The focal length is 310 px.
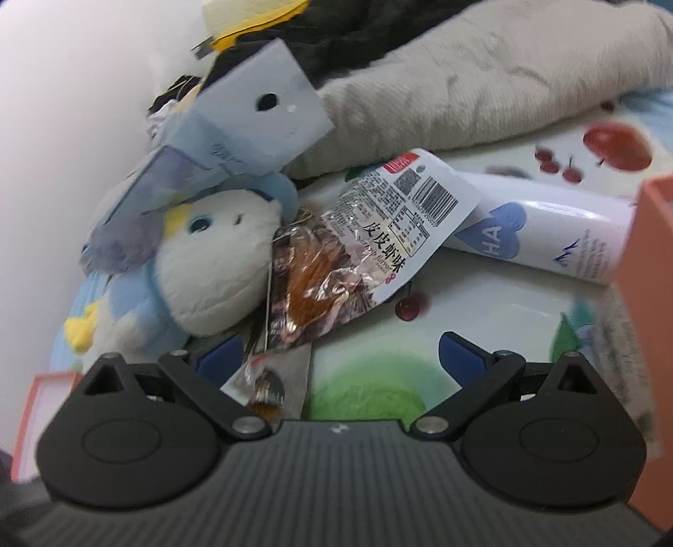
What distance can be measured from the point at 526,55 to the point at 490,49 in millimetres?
57

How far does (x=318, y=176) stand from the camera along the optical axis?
0.391 metres

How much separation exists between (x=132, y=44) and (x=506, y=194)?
2.123 meters

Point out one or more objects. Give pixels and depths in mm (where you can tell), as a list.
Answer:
- orange box (648, 261)
- grey blanket (484, 84): 288 mm
- white tube (547, 231): 165 mm
- larger foil snack packet (349, 256): 236 mm

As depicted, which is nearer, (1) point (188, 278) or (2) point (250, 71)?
(2) point (250, 71)

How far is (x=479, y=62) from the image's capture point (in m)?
0.312

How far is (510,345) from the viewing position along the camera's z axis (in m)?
0.174

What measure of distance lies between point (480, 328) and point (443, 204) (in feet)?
0.290

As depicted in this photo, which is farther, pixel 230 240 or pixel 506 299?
pixel 230 240

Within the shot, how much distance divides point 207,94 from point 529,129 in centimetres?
31.4

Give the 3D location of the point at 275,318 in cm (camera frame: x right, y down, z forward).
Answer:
(-5.2, 4.6, 24.0)

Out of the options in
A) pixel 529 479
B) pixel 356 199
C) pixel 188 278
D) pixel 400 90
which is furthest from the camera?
pixel 400 90

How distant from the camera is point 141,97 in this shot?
133.9cm

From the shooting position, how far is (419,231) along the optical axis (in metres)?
0.213

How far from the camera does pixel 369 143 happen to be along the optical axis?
329 mm

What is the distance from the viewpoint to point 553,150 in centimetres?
25.8

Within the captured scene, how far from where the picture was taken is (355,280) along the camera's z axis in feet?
0.750

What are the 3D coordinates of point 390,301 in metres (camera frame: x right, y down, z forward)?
(0.037, 0.032, 0.234)
